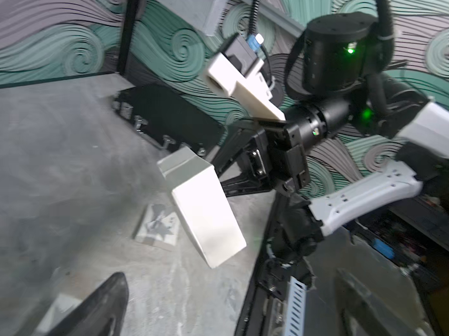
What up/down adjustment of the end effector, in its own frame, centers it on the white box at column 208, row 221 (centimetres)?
down 2.2 cm
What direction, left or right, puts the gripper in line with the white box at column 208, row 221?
left
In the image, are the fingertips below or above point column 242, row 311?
above
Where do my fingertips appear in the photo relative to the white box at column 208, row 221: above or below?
below
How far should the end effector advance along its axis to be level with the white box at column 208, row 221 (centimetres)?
roughly 5.7 cm
